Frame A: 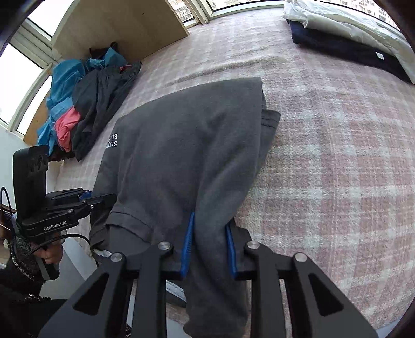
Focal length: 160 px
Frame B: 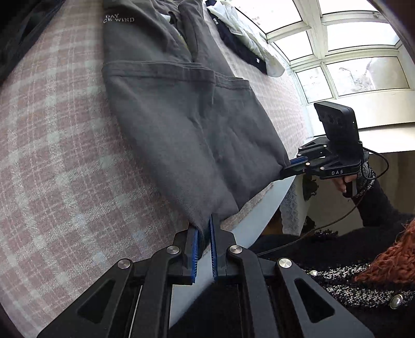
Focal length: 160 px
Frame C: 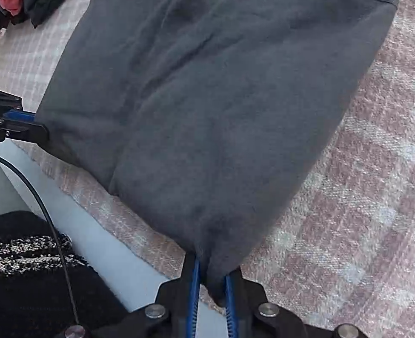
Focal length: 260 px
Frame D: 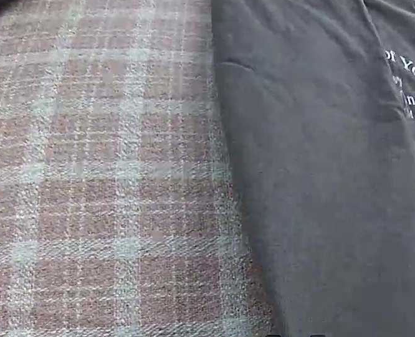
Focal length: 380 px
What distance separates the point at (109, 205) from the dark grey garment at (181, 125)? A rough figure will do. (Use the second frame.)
11 cm
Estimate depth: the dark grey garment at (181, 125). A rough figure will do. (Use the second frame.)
15 cm
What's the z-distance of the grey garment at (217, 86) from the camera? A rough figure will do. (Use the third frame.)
15 cm
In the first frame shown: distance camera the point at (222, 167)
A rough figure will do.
12 cm
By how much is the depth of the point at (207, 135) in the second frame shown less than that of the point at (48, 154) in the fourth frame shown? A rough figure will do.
4 cm
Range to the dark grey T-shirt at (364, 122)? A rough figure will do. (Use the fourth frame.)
19 cm
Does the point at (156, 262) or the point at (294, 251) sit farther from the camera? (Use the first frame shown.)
the point at (294, 251)
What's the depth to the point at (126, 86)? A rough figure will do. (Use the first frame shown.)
33 cm
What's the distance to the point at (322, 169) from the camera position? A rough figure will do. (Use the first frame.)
11 cm
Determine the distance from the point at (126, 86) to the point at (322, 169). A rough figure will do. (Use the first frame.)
44 cm
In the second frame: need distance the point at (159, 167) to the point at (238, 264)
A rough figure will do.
9 cm
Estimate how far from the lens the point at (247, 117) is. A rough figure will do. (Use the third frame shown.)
13 cm
